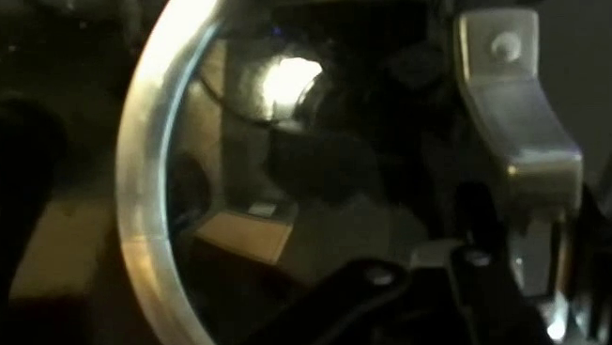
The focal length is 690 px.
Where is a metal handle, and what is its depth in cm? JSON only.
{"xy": [512, 117], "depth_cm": 15.4}
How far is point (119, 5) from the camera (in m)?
0.165
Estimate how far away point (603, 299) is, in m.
0.128
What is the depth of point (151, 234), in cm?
17.2
